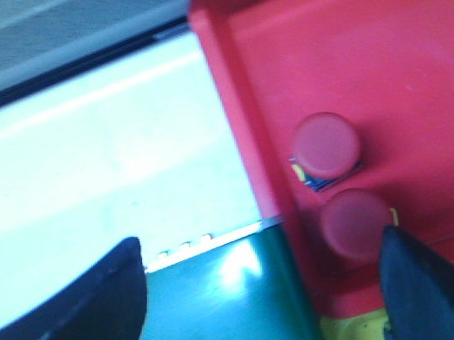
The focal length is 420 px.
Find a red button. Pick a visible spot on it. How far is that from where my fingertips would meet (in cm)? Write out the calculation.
Where the fingertips would meet: pixel (265, 264), depth ≈ 11.7 cm
Red button: pixel (326, 145), depth ≈ 22.6 cm
Forward = object depth − fingertip depth = 22.6 − 11.7 = 10.9 cm
Right of the fingertips ≈ 3.3 cm
Down from the fingertips ≈ -3.4 cm
Distance = √(forward² + right² + down²) = √(10.9² + 3.3² + (-3.4)²) = 11.9 cm
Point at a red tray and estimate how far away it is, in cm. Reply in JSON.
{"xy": [412, 43], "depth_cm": 29.8}
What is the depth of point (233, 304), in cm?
21.9
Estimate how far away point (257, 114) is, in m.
0.307
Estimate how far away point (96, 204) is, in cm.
31.7
